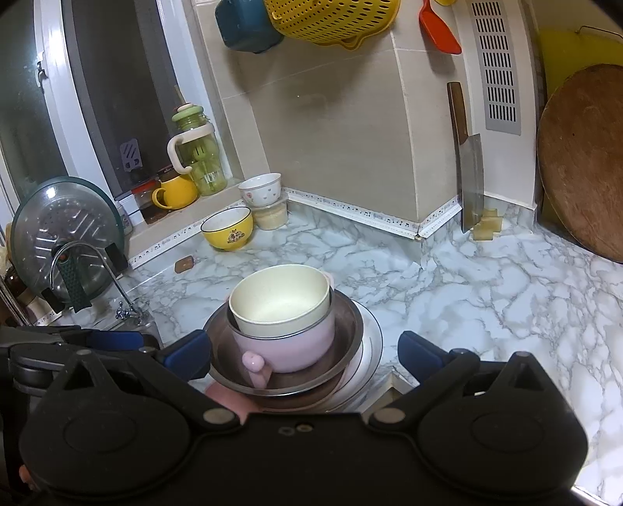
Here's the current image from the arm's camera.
- sensor-to-spot at pixel column 288, row 212 distance: 31.2 inches
- camera depth of the spot at pixel column 270, row 185: 26.6 inches
- the spot at pixel column 480, row 109 distance from viewpoint: 17.8 inches
- closest to lens, the spot at pixel column 285, row 139 or the spot at pixel column 405, row 185: the spot at pixel column 405, row 185
- estimated depth of the spot at pixel column 112, row 303: 24.6 inches
- distance from the spot at pixel column 480, row 109 to the spot at pixel column 112, row 303: 38.1 inches
- the spot at pixel column 302, row 90 depth value: 20.0 inches
- line length the spot at pixel column 270, row 185 to the spot at pixel column 288, row 212: 5.2 inches
